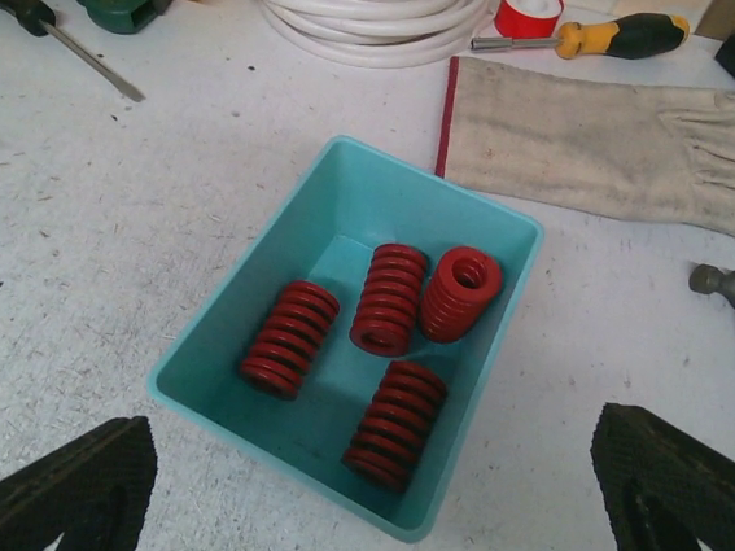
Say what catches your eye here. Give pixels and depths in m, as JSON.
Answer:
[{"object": "teal tray", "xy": [245, 293], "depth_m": 0.214}, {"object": "glove", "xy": [598, 148], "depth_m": 0.327}]

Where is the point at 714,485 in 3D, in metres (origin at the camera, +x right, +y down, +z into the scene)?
(0.043, 0.026, 0.063)

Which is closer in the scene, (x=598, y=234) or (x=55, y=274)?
(x=55, y=274)

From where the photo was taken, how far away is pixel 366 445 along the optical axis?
0.711 feet

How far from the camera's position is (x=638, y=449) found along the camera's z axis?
3.15 inches

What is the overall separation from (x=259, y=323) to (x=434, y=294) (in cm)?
8.5

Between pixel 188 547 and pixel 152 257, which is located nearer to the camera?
pixel 188 547

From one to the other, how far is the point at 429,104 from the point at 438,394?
221 mm

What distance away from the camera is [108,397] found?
23.4 cm

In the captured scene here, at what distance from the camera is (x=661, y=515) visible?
8.1cm

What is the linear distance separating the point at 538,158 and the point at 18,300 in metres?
0.31

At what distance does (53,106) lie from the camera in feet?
1.04

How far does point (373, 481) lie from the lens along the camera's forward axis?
21.9cm

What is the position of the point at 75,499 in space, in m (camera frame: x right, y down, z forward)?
(-0.042, 0.033, 0.073)

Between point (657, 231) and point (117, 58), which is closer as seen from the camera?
point (657, 231)

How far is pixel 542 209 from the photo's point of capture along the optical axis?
32.4 centimetres

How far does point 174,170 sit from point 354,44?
16.5cm

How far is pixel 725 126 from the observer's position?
36.0 cm
